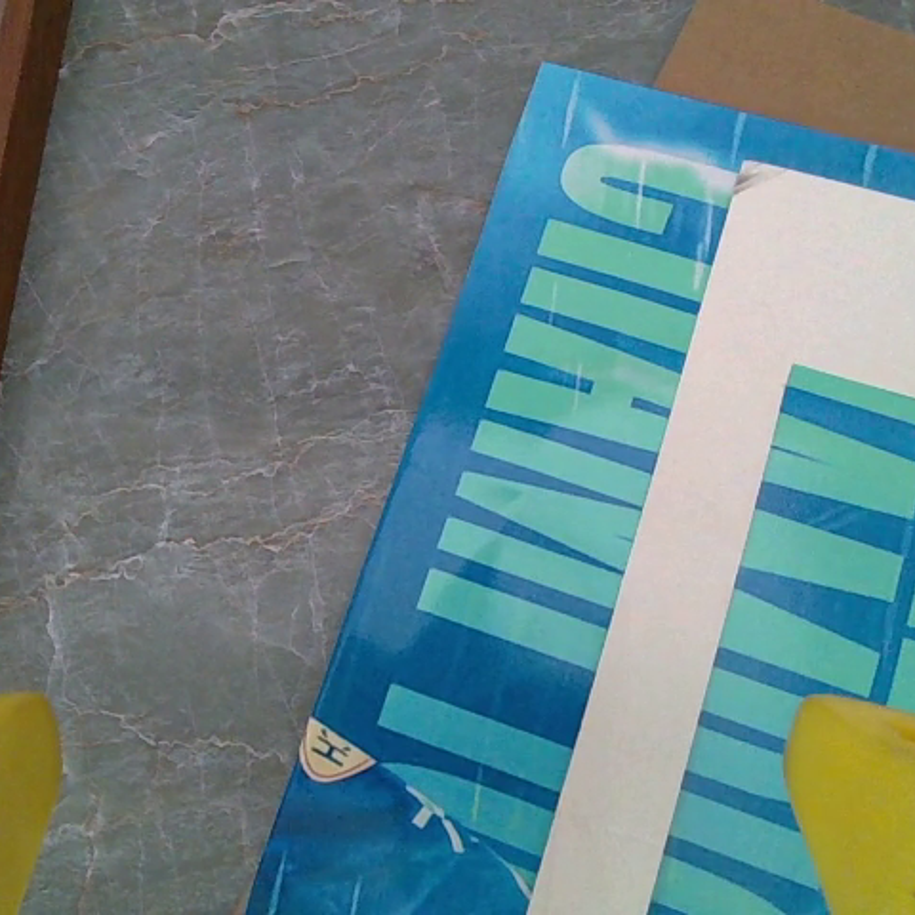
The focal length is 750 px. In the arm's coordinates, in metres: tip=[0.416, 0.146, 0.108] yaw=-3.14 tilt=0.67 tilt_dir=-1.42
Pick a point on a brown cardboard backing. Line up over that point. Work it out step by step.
Brown cardboard backing: pixel (801, 61)
Spot straight below the gripper: (464, 672)
Error right in the image ~ 0.092 m
Error up in the image ~ 0.159 m
Image right, in the arm's axes = (cos(yaw), sin(yaw)) = (cos(-3.14), sin(-3.14)) = (-1.000, -0.002)
Image up, in the arm's axes = (-sin(yaw), cos(yaw)) = (0.002, -1.000)
Move = error right * image right + error up * image up = 0.092 * (-1.000, -0.002) + 0.159 * (0.002, -1.000) = (-0.092, -0.159) m
New position = tip + move = (0.416, 0.146) + (-0.092, -0.159) = (0.324, -0.013) m
Length of the move = sqrt((-0.092)**2 + (-0.159)**2) = 0.184 m
Lined up before the move (within 0.02 m)? 0.184 >= 0.02, so no
